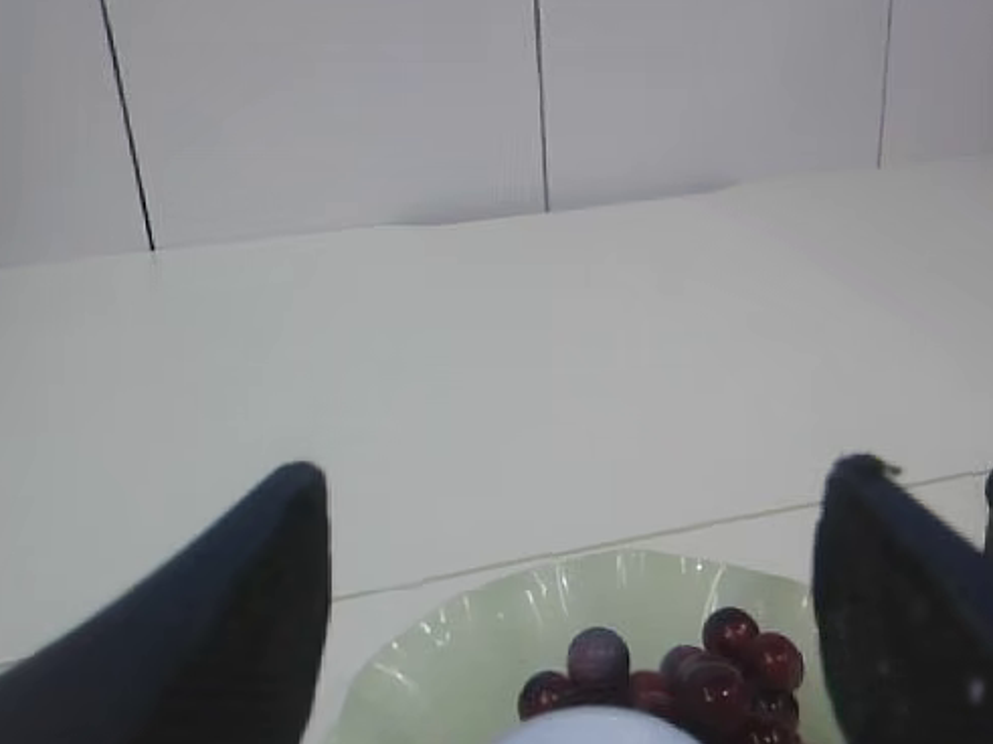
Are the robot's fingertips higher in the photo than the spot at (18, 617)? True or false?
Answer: True.
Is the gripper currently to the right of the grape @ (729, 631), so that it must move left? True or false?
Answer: False.
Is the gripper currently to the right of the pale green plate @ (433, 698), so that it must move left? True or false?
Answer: True.
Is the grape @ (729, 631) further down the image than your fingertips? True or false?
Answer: True.
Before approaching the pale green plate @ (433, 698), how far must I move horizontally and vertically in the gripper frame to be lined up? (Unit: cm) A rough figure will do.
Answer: Left 5 centimetres / down 21 centimetres.
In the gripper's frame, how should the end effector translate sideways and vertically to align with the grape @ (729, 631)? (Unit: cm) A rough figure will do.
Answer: Right 5 centimetres / down 15 centimetres.
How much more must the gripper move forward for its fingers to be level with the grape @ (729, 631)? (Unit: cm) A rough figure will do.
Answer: 15 centimetres.
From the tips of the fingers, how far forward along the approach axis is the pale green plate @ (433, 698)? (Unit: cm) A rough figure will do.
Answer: 18 centimetres.
